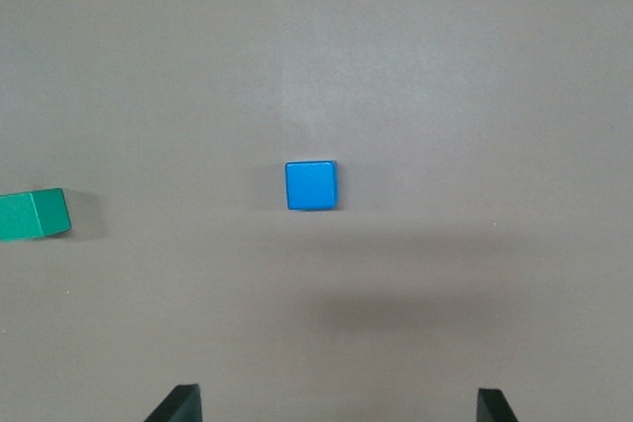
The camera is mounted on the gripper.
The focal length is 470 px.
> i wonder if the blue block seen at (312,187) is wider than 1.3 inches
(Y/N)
Y
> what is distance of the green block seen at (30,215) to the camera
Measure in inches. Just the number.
19.8
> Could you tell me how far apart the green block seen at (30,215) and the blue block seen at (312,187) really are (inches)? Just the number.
12.1
